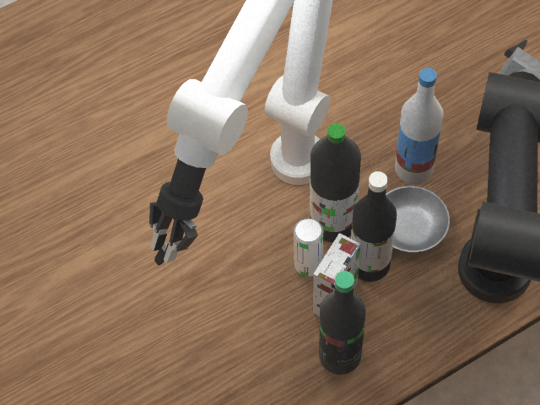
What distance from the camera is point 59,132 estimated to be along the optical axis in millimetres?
2280

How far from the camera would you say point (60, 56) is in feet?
7.801

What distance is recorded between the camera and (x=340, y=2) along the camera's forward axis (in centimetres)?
242.9

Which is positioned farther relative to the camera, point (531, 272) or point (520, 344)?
point (520, 344)

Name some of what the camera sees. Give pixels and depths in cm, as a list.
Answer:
- can (308,246): 199.3 cm
- bowl (418,218): 214.9 cm

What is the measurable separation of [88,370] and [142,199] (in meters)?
0.362

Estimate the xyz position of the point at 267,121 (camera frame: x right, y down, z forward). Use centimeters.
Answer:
(-0.4, -16.4, 227.9)

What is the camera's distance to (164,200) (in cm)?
173.0

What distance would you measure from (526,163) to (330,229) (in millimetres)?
427

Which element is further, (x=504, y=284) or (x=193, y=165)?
(x=504, y=284)

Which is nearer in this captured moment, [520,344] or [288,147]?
[288,147]

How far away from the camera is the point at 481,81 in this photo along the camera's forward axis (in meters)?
2.312

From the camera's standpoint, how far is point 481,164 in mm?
2212

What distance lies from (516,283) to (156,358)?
663 millimetres

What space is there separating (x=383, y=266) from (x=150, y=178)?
499 mm

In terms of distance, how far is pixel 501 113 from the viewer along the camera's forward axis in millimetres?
1894

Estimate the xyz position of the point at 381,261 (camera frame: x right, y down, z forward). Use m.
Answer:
(0.201, 0.105, 2.026)

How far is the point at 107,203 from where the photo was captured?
2192 mm
